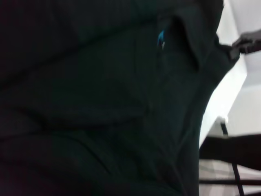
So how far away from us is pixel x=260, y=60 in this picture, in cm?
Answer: Looks like 79.8 cm.
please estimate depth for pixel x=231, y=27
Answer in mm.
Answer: 722 mm, roughly.
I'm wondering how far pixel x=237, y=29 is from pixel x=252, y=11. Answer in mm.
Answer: ~64 mm
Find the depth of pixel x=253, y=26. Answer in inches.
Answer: 30.6 in from the camera.
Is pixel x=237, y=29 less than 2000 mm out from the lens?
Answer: yep
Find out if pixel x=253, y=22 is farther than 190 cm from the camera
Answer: nope
